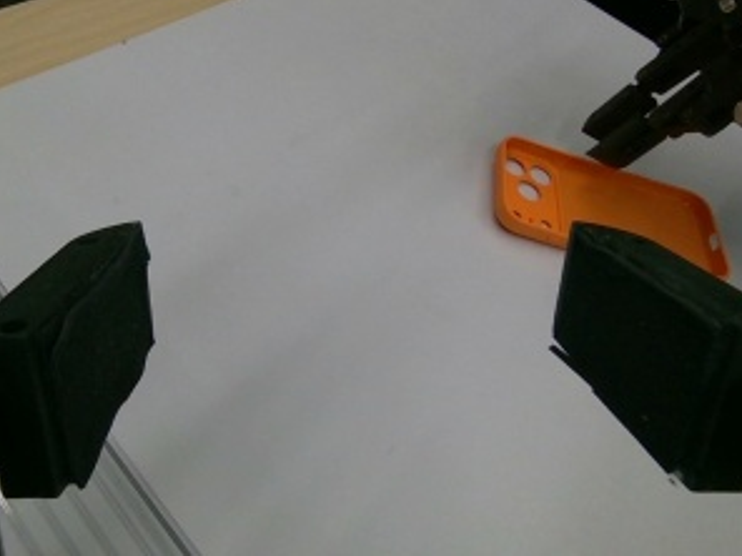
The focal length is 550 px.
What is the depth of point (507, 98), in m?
0.406
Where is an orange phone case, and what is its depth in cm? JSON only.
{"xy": [557, 189], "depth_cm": 35.7}
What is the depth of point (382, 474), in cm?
23.7
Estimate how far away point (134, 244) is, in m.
0.092
